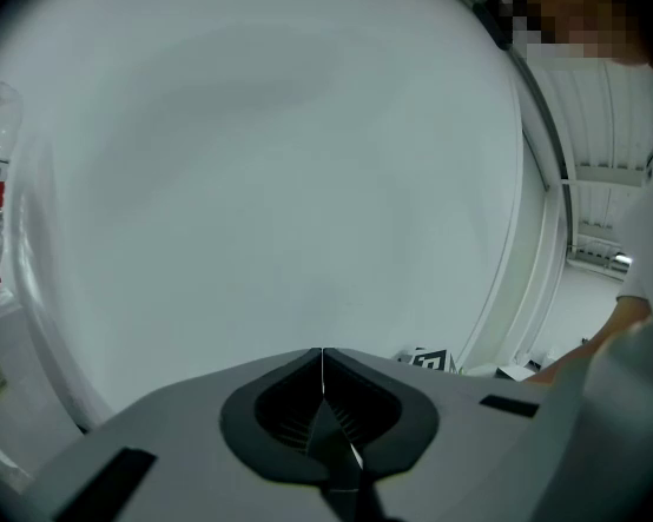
In this image, is the spot at pixel (321, 322) over 200 millimeters away from the camera?
yes
is the spot at pixel (402, 193) behind the spot at pixel (277, 220) depth-wise
yes
How far off is the spot at pixel (329, 255) from the spot at pixel (402, 193)? No need to be exact.
Best guess: 214 millimeters.
Roughly how far is the spot at pixel (342, 146) from the spot at pixel (321, 322) in the actual scene? No need to be exact.
It's about 356 millimeters.
what is distance between the spot at pixel (469, 272) and the spot at pixel (277, 220)
No need to be exact.
approx 620 millimeters
How far is the spot at pixel (230, 223) from where the picture was taken? No need to be exact.
Somewhere near 274 millimeters.
distance from camera to the spot at pixel (342, 146)? No need to be exact.
I'd say 303 millimeters.
Let me know the depth of the spot at pixel (329, 255). No need to be exact.
The camera is 341 millimeters from the spot at pixel (329, 255).
